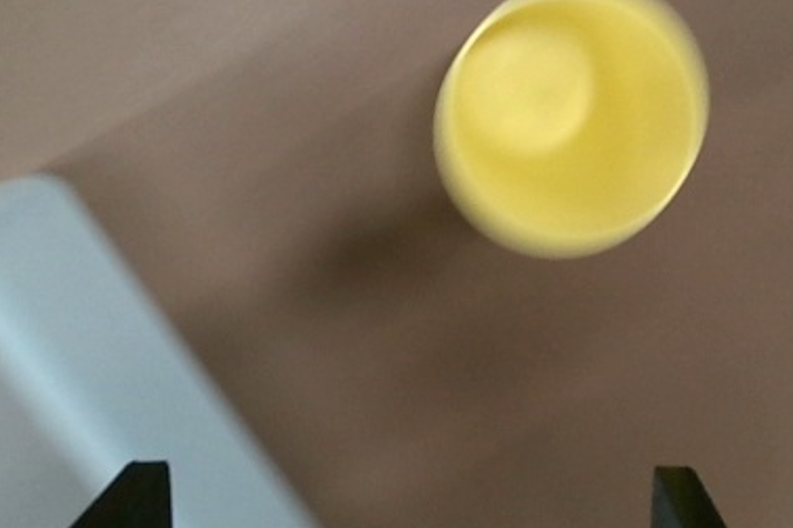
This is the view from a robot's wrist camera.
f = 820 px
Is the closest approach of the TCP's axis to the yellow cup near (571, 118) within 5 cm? no
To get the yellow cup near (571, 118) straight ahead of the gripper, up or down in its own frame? up
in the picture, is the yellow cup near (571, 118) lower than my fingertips no
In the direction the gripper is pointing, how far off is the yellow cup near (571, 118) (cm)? approximately 15.6 cm
